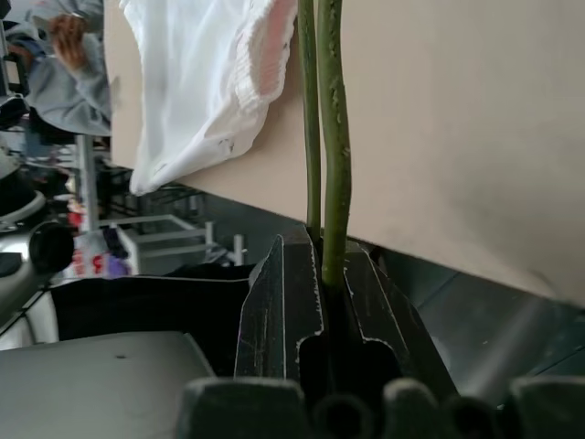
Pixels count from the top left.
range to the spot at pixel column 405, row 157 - 0.148 m
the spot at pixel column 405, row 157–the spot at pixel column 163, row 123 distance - 0.312 m
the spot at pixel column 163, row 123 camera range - 0.389 m
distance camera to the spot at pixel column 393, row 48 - 0.147 m
